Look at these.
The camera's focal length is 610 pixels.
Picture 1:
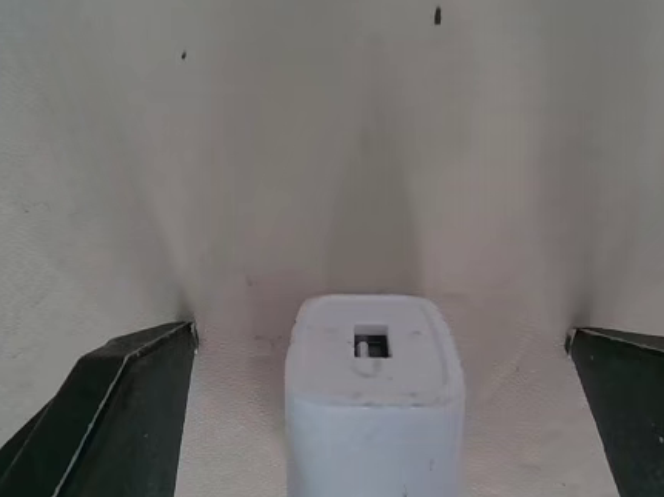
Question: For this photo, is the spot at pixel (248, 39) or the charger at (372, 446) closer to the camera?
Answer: Checking the spot at pixel (248, 39) against the charger at (372, 446), the one with less depth is the charger at (372, 446).

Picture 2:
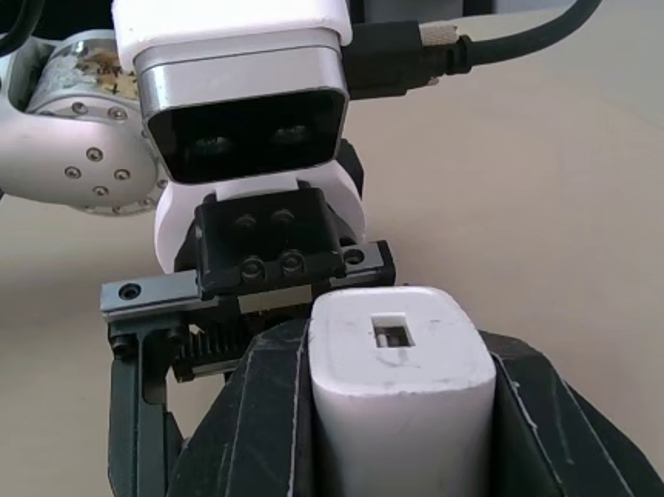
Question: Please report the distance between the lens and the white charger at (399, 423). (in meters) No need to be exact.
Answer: The white charger at (399, 423) sits 0.07 metres from the camera.

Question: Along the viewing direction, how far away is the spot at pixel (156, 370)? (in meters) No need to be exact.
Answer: In camera coordinates, the spot at pixel (156, 370) has a depth of 0.15 metres.

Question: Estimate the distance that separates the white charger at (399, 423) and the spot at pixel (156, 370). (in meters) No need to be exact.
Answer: The 3D distance between the white charger at (399, 423) and the spot at pixel (156, 370) comes to 0.10 metres.

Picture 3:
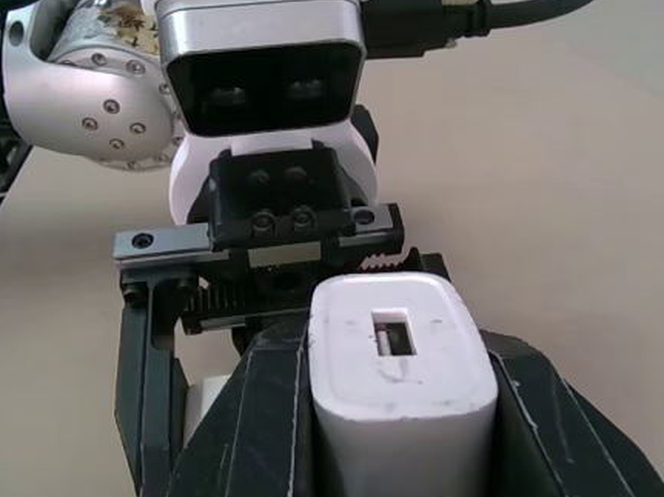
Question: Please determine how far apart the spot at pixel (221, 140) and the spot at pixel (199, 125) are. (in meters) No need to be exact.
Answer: The real-world distance between the spot at pixel (221, 140) and the spot at pixel (199, 125) is approximately 0.03 metres.

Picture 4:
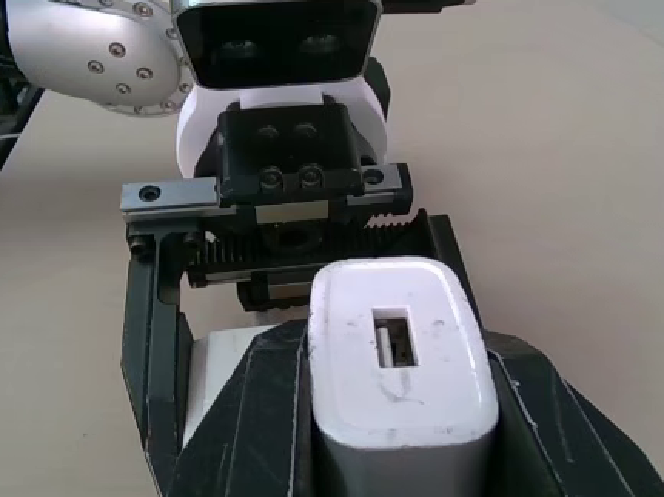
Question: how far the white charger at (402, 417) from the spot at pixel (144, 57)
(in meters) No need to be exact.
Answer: Between the white charger at (402, 417) and the spot at pixel (144, 57), the distance is 0.20 metres.

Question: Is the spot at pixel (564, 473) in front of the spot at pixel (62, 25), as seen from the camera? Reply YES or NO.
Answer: YES

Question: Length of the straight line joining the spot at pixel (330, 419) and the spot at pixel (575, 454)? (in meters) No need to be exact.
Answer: As the crow flies, the spot at pixel (330, 419) to the spot at pixel (575, 454) is 0.03 metres.

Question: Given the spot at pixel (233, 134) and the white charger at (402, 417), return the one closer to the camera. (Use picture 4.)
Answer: Of the spot at pixel (233, 134) and the white charger at (402, 417), the shallower in depth is the white charger at (402, 417).

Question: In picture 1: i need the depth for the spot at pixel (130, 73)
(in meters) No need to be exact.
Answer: From the lens, the spot at pixel (130, 73) is about 0.10 metres away.

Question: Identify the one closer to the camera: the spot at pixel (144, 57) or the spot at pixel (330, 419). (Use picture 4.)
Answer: Checking the spot at pixel (144, 57) against the spot at pixel (330, 419), the one with less depth is the spot at pixel (330, 419).

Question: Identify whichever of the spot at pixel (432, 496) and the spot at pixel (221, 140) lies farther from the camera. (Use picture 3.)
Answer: Between the spot at pixel (432, 496) and the spot at pixel (221, 140), the one lying at greater depth is the spot at pixel (221, 140).

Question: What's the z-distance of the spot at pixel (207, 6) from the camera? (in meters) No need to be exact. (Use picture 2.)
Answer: By my estimate, the spot at pixel (207, 6) is 0.11 metres from the camera.

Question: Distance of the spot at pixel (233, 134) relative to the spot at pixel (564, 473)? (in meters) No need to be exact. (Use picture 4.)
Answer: The estimated distance from the spot at pixel (233, 134) to the spot at pixel (564, 473) is 0.12 metres.

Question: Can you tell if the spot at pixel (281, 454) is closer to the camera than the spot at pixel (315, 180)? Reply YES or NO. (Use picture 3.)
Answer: YES

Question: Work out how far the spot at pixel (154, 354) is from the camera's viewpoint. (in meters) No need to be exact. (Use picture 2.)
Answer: The camera sees the spot at pixel (154, 354) at a depth of 0.15 metres.

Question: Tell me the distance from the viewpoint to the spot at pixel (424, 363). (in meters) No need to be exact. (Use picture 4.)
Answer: The estimated depth of the spot at pixel (424, 363) from the camera is 0.07 metres.

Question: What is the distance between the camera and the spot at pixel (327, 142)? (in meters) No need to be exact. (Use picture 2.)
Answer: The picture puts the spot at pixel (327, 142) at a depth of 0.14 metres.

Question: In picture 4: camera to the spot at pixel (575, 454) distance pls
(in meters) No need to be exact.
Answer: The depth of the spot at pixel (575, 454) is 0.06 metres.

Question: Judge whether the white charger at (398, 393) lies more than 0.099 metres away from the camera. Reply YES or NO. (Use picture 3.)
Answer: NO

